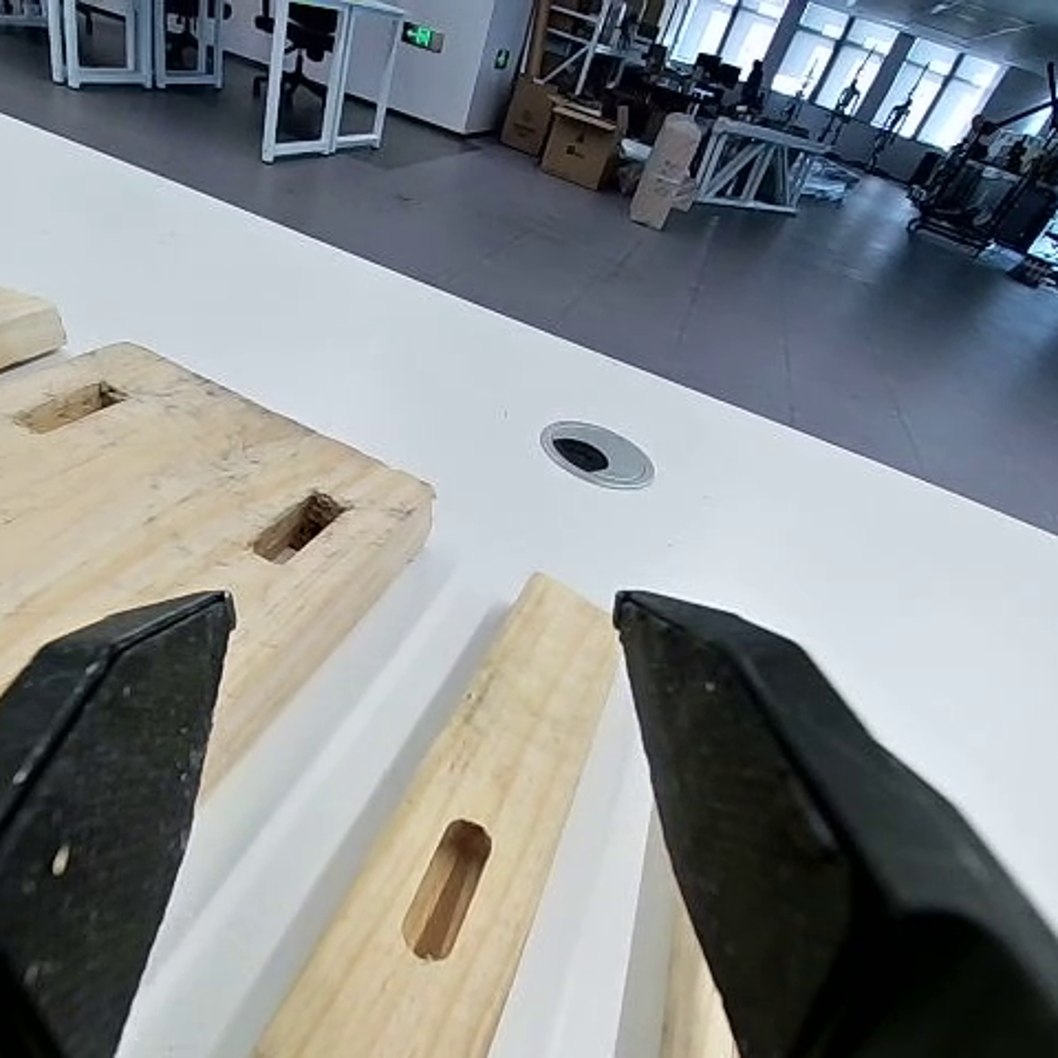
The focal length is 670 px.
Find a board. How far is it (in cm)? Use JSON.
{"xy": [411, 968], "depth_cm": 12.6}
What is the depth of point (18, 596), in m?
0.159
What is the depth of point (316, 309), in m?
0.385
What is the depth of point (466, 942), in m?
0.132
